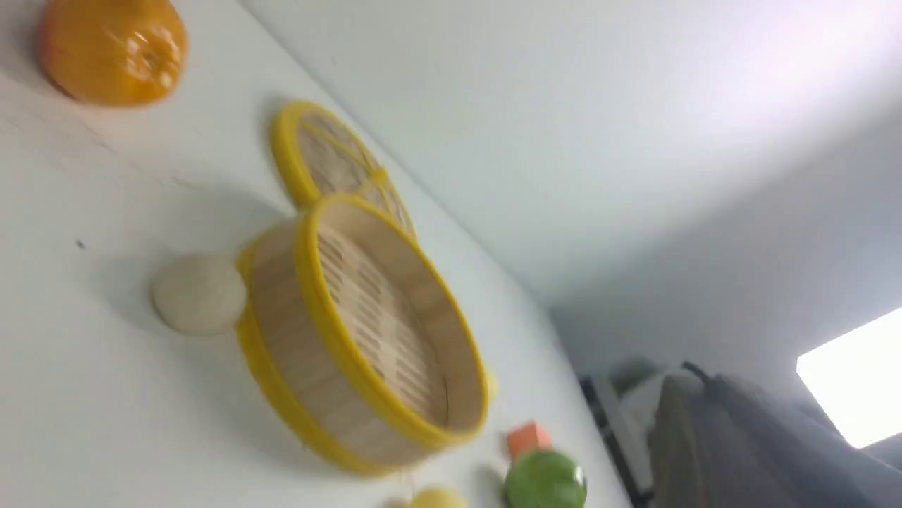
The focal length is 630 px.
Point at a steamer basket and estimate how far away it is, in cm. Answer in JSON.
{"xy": [380, 311], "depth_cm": 50.9}
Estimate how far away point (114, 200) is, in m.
0.358
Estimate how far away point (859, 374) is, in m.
1.085
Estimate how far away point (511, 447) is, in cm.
69.0
